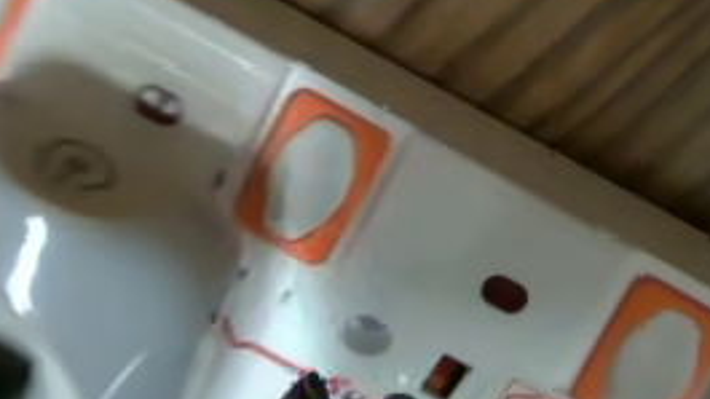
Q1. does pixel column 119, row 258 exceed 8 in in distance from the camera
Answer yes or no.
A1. No.

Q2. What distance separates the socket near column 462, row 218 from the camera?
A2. 12.3 cm.

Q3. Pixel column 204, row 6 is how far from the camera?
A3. 12.2 cm.

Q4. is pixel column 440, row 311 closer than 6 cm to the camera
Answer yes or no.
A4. No.

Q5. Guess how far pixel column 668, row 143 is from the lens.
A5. 13.4 cm.

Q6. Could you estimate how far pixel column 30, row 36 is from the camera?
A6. 12.2 cm.

